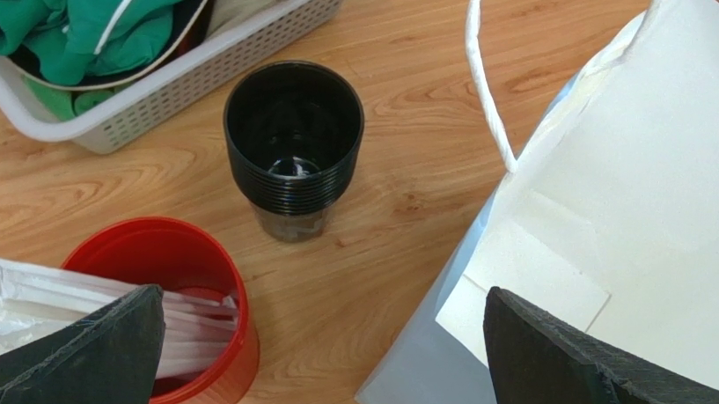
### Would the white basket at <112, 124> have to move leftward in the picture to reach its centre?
no

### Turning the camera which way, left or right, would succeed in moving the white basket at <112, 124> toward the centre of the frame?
left

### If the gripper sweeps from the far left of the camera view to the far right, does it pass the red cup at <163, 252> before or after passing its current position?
before

